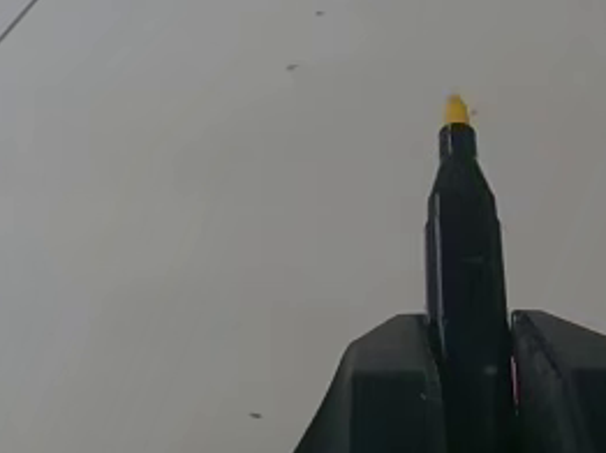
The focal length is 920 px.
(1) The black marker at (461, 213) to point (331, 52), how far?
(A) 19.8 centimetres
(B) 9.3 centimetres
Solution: (A)
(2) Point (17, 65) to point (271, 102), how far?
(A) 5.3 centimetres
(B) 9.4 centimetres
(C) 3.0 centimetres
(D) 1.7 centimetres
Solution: (B)
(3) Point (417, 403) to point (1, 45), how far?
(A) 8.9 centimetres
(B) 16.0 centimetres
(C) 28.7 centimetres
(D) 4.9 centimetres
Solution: (C)
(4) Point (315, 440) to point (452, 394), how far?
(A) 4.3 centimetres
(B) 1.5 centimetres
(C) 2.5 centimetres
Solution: (B)
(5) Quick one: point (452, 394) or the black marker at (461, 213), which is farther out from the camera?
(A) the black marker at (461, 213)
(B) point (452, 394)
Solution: (A)
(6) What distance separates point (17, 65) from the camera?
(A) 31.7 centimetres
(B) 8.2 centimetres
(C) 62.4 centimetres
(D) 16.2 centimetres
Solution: (A)
